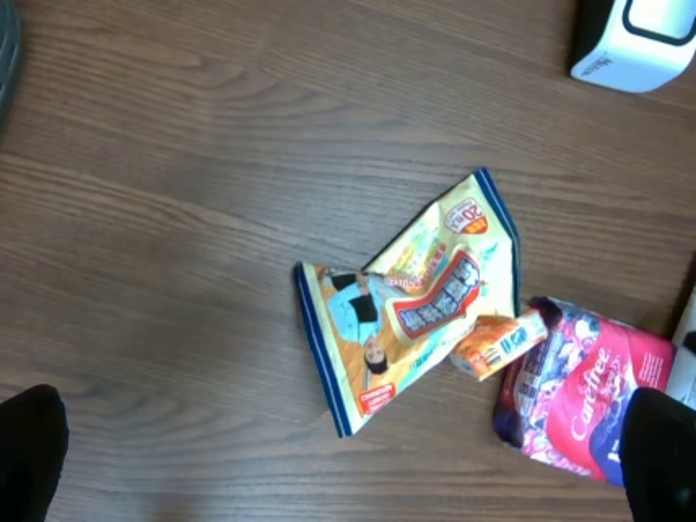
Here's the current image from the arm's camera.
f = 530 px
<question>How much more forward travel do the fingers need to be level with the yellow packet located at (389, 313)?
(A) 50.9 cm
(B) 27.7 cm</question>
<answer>B</answer>
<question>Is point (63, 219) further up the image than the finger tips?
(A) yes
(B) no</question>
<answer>A</answer>
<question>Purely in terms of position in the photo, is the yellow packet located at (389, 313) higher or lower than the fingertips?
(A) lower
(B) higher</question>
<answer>B</answer>
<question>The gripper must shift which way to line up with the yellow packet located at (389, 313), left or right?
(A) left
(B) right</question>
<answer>B</answer>
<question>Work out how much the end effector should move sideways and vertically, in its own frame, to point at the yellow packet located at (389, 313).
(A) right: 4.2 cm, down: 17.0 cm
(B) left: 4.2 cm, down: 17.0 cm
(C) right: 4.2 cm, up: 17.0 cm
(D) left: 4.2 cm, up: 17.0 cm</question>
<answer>A</answer>
